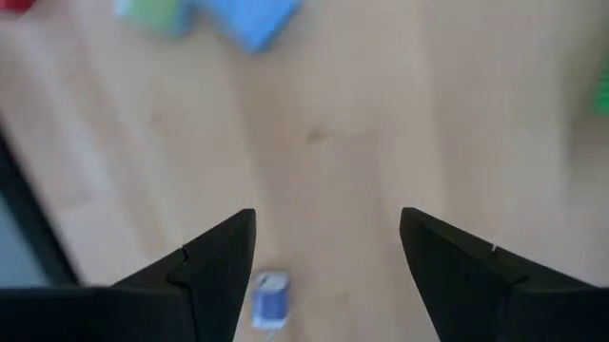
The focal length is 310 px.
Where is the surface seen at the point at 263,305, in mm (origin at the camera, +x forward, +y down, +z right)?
(250, 111, -33)

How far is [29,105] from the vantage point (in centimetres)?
23.8

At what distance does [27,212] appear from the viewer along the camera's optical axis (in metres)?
0.259

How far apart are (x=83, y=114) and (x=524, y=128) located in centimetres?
33.9

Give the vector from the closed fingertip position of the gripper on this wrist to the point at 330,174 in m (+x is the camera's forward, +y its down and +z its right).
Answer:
(0.137, -0.014, 0.011)

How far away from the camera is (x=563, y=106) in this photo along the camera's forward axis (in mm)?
225

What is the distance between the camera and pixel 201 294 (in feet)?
0.206

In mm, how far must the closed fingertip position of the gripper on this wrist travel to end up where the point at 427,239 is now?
33

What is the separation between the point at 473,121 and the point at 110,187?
29.4 cm

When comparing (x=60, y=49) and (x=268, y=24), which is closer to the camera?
(x=268, y=24)

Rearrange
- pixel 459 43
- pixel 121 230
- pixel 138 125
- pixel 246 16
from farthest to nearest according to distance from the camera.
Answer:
pixel 121 230
pixel 138 125
pixel 459 43
pixel 246 16

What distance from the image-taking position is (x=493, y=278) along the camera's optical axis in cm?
6.2

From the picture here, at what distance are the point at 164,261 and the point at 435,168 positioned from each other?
22.1cm

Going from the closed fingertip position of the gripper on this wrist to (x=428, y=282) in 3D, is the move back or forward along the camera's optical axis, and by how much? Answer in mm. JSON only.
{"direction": "back", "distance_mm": 21}

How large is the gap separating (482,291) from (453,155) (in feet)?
0.634

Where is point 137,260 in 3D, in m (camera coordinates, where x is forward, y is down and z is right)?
(0.276, 0.083, -0.149)

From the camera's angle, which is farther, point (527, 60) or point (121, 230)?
point (121, 230)

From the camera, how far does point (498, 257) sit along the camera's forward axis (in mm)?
69

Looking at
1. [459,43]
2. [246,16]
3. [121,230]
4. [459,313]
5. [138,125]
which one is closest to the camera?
[459,313]

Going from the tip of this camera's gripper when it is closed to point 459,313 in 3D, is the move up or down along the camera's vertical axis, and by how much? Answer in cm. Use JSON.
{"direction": "down", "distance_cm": 1.7}

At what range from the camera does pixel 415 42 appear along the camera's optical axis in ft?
0.710

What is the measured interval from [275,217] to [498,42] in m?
0.210

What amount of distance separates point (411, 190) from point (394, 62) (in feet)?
0.328

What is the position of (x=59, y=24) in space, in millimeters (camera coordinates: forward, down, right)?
(220, -104, -175)

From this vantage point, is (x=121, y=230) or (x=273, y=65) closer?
(x=273, y=65)

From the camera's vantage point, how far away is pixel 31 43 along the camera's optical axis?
0.225 m

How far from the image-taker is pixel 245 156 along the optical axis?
0.802 ft
